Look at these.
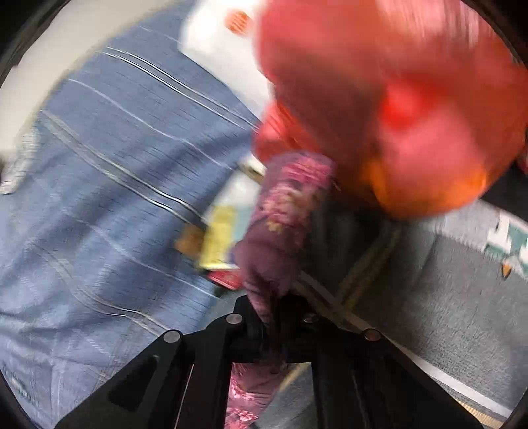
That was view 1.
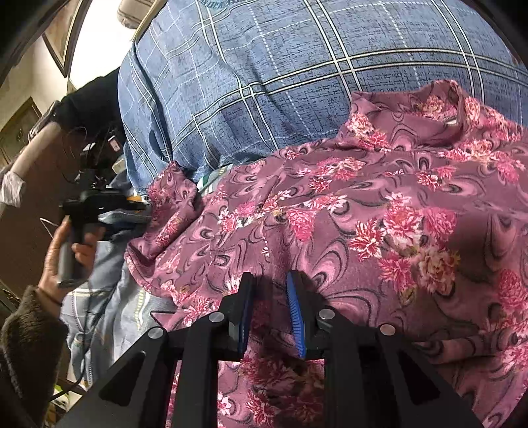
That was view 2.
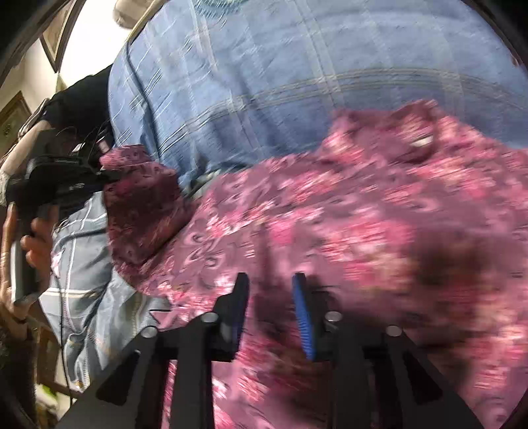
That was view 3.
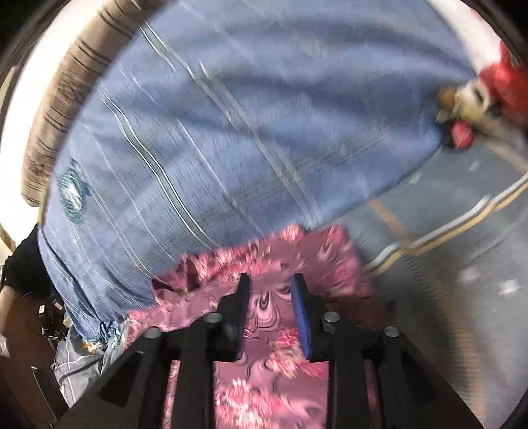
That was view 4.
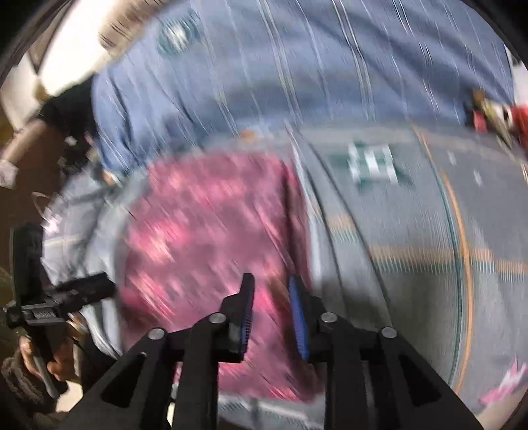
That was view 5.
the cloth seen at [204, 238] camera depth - 19.1 centimetres
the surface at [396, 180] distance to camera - 19.4 centimetres
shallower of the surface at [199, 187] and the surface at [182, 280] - the surface at [182, 280]
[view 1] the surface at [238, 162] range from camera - 26.7 centimetres
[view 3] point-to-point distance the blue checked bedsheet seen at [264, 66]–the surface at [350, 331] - 29.6 centimetres
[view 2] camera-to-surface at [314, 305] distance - 8.5 centimetres
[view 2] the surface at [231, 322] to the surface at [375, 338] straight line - 5.9 centimetres
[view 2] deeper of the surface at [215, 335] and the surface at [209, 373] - the surface at [215, 335]
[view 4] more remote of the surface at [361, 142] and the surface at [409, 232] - the surface at [361, 142]
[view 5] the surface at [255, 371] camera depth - 12.4 centimetres
